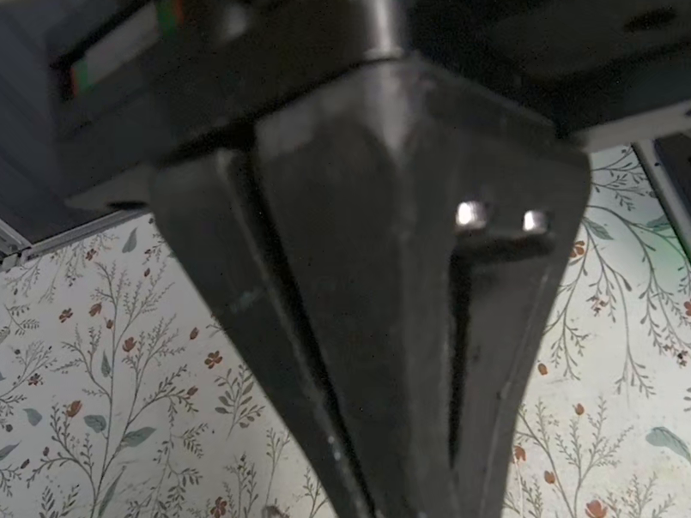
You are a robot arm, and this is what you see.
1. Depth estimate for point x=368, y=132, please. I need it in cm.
roughly 6.3 centimeters
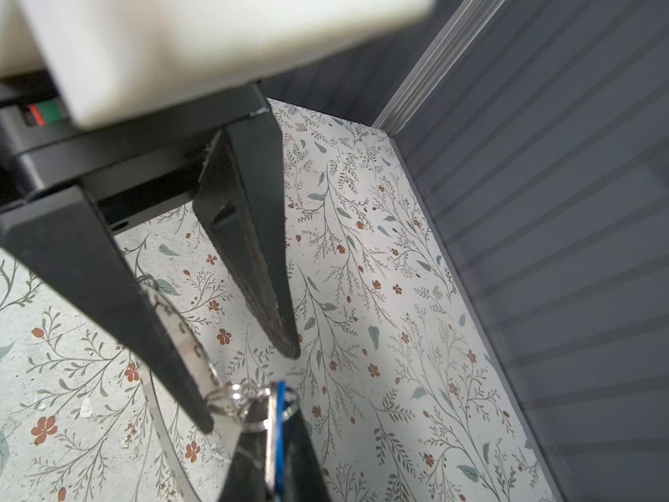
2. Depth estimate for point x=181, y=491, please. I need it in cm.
roughly 25.6 centimeters
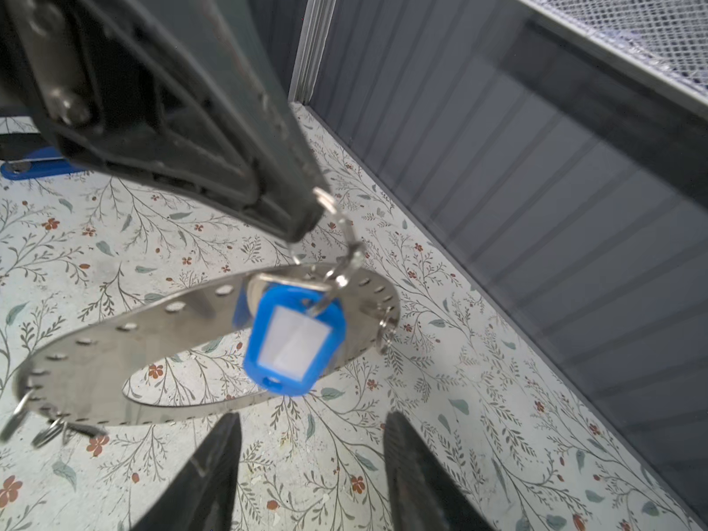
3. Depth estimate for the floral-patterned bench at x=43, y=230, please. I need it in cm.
roughly 33.6 centimeters
